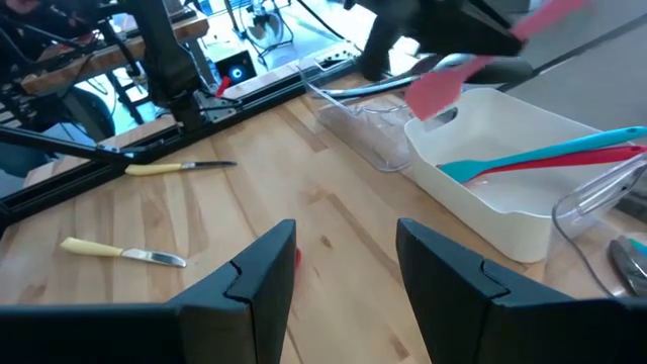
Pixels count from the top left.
Prompt: Pushed sideways the long way to the frame's border, which border does the metal blade at pixel (x=156, y=257) hit, left or right?
Response: right

Prompt: If only the left half of the picture were blacked out, would the white tray at pixel (x=503, y=202) be mostly blacked out too?
Response: no

Prompt: If you had to nudge the teal utensil at pixel (x=463, y=170) into the gripper's reach, which direction, left or right, in the camera frame would you nudge it?
Response: left

Prompt: If a vertical line swept across the image from left to right, which would it hit last: the metal blade at pixel (x=156, y=257) or the teal utensil at pixel (x=463, y=170)?
Response: the teal utensil

Prompt: If the gripper's lateral error is its position minus the pink utensil at pixel (x=435, y=91)'s, with rightward positive in the camera view, is that error positive or negative?
Response: negative

